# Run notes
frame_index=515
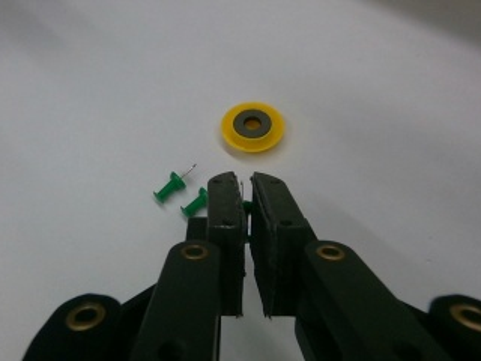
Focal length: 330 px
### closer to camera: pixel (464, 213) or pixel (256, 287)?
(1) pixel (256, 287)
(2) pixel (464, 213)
(1) pixel (256, 287)

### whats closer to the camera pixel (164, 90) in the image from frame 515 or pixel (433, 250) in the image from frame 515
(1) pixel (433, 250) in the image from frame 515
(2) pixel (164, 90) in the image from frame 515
(1) pixel (433, 250) in the image from frame 515

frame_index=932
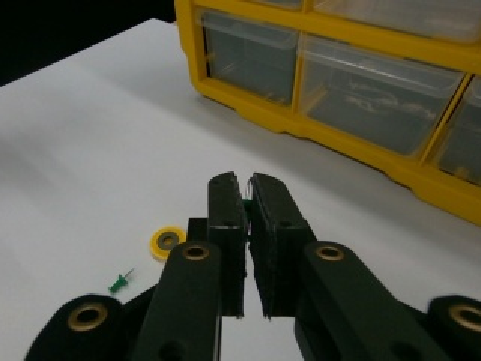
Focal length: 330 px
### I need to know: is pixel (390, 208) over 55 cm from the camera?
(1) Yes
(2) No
(2) No

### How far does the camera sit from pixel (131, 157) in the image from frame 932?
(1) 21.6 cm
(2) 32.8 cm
(2) 32.8 cm

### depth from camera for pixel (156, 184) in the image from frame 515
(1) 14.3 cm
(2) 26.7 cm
(1) 14.3 cm

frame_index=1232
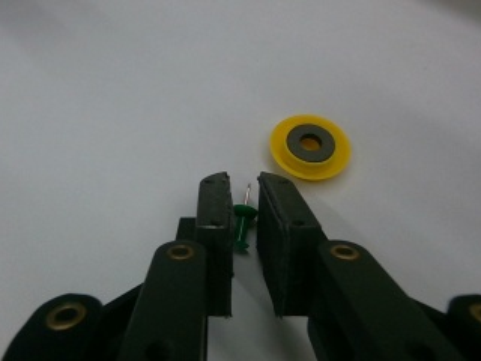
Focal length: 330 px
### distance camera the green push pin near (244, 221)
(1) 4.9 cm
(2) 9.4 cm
(2) 9.4 cm

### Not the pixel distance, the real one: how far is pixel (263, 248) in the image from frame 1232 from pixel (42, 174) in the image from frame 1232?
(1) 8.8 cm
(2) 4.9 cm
(1) 8.8 cm

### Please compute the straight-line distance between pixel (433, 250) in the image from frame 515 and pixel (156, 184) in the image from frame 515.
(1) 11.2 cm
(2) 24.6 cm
(1) 11.2 cm

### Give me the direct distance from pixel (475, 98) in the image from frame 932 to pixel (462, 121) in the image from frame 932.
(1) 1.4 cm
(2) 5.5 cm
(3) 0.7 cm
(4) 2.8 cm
(4) 2.8 cm

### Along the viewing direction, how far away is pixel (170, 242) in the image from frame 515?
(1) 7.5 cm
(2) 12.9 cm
(2) 12.9 cm

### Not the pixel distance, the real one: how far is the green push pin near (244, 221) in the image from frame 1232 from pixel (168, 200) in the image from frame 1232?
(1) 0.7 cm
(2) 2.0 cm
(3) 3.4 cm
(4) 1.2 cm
(3) 3.4 cm

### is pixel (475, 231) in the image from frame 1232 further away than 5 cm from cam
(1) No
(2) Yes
(2) Yes

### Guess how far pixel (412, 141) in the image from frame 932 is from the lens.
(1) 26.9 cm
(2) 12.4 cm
(1) 26.9 cm

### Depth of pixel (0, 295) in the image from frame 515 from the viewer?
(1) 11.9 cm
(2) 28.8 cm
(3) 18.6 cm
(1) 11.9 cm

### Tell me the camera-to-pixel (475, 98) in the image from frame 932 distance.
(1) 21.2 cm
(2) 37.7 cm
(1) 21.2 cm

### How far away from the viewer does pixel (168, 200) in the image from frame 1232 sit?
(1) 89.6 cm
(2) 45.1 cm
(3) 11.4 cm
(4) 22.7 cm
(3) 11.4 cm

